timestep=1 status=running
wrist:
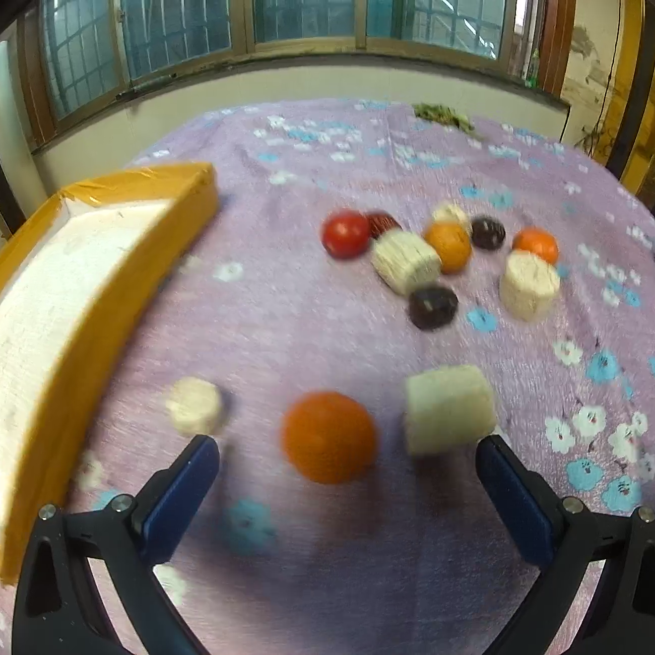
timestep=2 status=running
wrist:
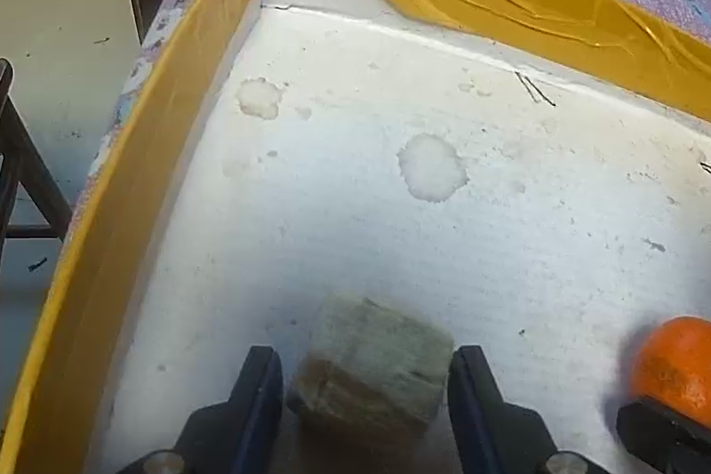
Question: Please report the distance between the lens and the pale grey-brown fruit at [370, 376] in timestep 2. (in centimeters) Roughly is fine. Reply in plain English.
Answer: The picture puts the pale grey-brown fruit at [370, 376] in timestep 2 at a depth of 10 cm.

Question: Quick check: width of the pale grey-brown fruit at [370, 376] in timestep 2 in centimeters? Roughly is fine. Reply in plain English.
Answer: The real width of the pale grey-brown fruit at [370, 376] in timestep 2 is roughly 3 cm.

